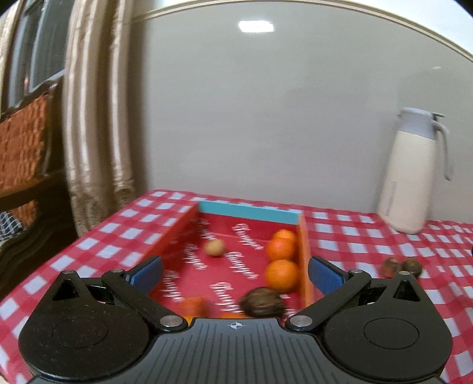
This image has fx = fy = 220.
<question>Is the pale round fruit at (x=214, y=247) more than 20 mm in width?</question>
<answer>Yes.</answer>
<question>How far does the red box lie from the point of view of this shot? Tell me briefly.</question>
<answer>Estimated at 308 mm.</answer>
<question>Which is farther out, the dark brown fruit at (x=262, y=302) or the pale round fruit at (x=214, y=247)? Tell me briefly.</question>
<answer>Farther: the pale round fruit</answer>
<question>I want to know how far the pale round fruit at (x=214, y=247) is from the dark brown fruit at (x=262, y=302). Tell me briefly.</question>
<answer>It comes to 121 mm.</answer>
